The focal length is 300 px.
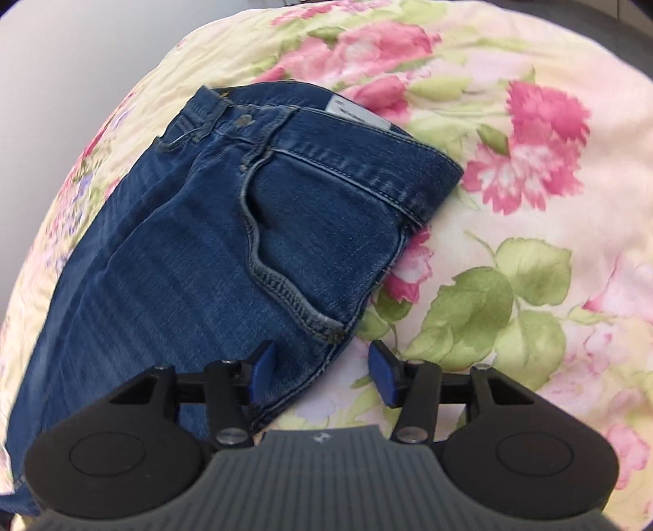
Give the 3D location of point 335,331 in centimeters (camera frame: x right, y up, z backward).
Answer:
(0.6, -2.6, -14.1)

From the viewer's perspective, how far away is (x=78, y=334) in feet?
0.76

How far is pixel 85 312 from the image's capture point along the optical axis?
0.748ft

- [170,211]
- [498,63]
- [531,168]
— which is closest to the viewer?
[531,168]

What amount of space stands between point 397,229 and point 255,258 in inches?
3.19

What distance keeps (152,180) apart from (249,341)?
266 millimetres

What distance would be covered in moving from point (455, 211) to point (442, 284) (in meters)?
0.04

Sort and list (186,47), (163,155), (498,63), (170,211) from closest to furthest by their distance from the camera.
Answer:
(498,63), (170,211), (163,155), (186,47)

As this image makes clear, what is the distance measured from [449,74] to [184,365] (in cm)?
28.4

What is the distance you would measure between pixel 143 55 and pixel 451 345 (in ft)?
6.47

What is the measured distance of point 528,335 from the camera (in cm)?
11.6

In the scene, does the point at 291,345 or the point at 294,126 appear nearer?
the point at 291,345

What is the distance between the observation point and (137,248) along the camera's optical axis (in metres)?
0.22

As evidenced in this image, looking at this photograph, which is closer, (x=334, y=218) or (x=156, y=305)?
(x=334, y=218)

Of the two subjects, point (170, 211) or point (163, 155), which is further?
point (163, 155)

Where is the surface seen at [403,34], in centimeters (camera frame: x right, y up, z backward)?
(7.9, 23.7, -22.4)

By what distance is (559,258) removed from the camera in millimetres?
118

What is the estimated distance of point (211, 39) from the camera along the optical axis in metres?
0.49

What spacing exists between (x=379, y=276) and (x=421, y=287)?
24 millimetres

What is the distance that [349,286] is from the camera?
5.82 inches

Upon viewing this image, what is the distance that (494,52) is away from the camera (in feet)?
0.55

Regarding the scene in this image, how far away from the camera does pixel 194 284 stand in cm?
20.9

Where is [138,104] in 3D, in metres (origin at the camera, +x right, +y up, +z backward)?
(-0.412, 0.381, -0.514)
